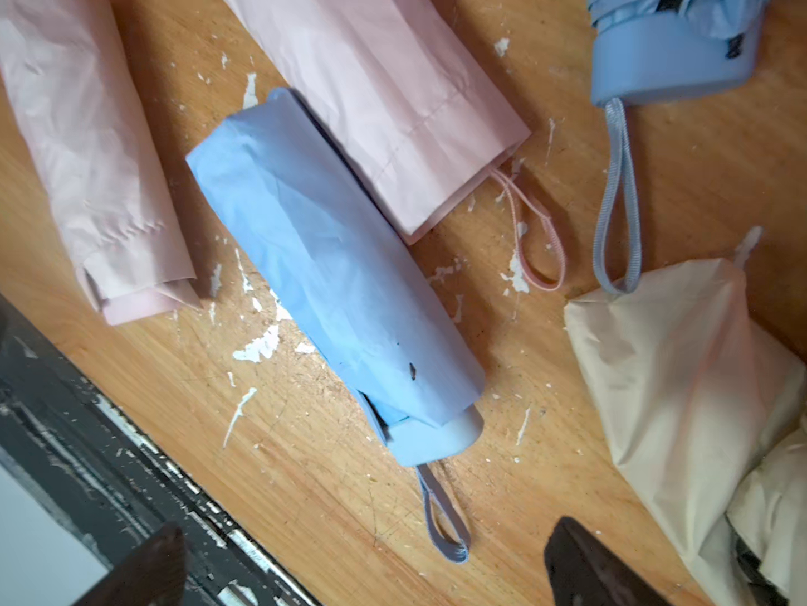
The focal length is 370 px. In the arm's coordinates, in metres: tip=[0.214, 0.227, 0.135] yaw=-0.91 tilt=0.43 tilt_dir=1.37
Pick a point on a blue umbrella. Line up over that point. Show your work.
Blue umbrella: pixel (430, 431)
Going straight down, the gripper lands at: (420, 426)
Error right in the image ≈ 0.005 m
Error up in the image ≈ -0.002 m
Image right, in the arm's axes = (cos(yaw), sin(yaw)) = (cos(-0.91), sin(-0.91)) = (0.614, -0.790)
Image up, in the arm's axes = (-sin(yaw), cos(yaw)) = (0.790, 0.614)
Move = error right × image right + error up × image up = 0.005 × (0.614, -0.790) + (-0.002) × (0.790, 0.614) = (0.001, -0.005) m
New position = tip + move = (0.214, 0.227) + (0.001, -0.005) = (0.215, 0.222) m
Distance to move = √(0.001² + (-0.005)²) = 0.005 m
Lined up before the move (within 0.02 m)? 0.005 < 0.02, so yes
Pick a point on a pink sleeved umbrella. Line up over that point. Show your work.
Pink sleeved umbrella: pixel (385, 98)
Going straight down, the gripper lands at: (420, 426)
Error right in the image ≈ -0.018 m
Error up in the image ≈ 0.128 m
Image right, in the arm's axes = (cos(yaw), sin(yaw)) = (cos(-0.91), sin(-0.91)) = (0.614, -0.790)
Image up, in the arm's axes = (-sin(yaw), cos(yaw)) = (0.790, 0.614)
Move = error right × image right + error up × image up = -0.018 × (0.614, -0.790) + 0.128 × (0.790, 0.614) = (0.090, 0.093) m
New position = tip + move = (0.214, 0.227) + (0.090, 0.093) = (0.304, 0.320) m
Distance to move = √(0.090² + 0.093²) = 0.129 m
Lined up before the move (within 0.02 m)? 0.129 ≥ 0.02, so no
